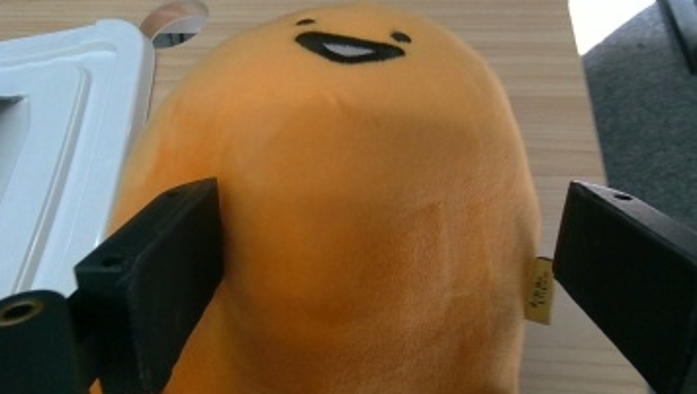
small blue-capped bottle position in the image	Not in frame
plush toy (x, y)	[353, 193]
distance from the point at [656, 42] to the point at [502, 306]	122.9 cm
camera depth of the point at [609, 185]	85.5 cm
